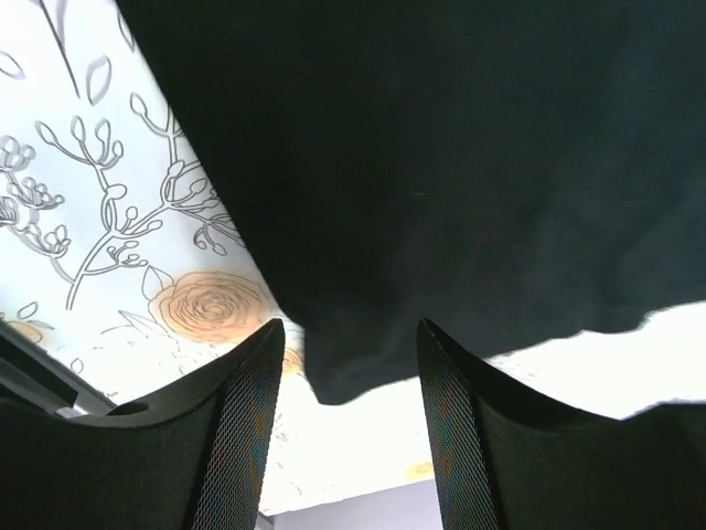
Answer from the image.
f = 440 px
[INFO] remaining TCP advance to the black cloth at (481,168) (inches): 1
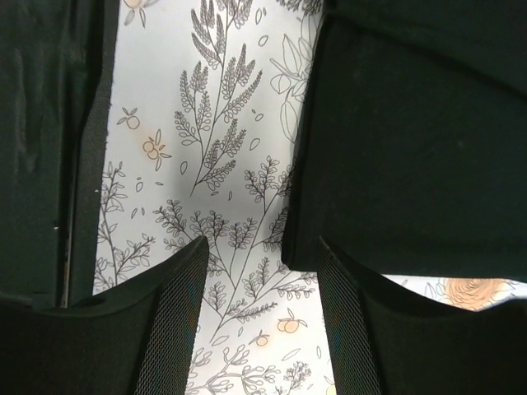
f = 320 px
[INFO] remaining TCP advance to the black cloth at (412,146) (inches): 2
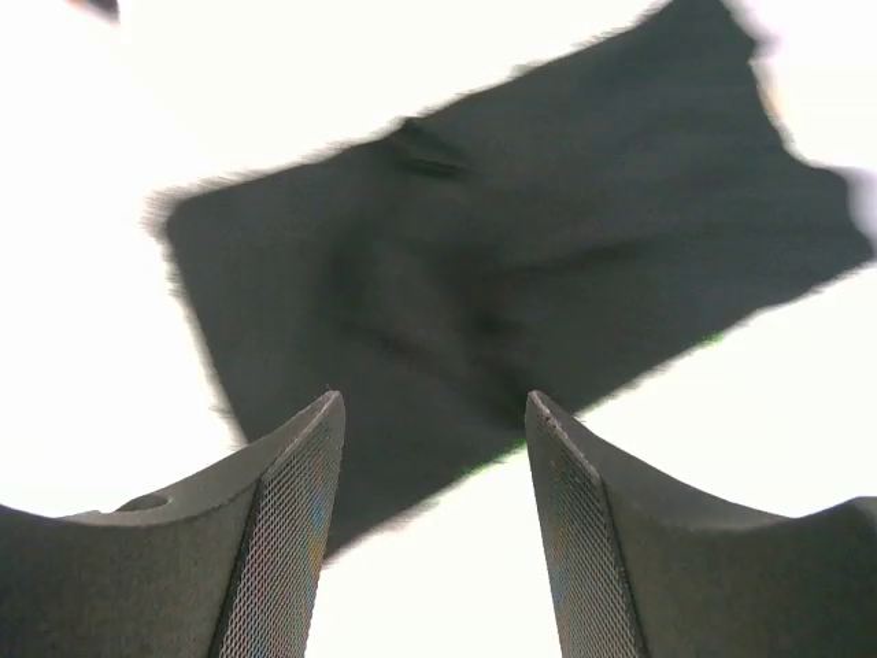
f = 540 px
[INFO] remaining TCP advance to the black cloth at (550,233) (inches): 7
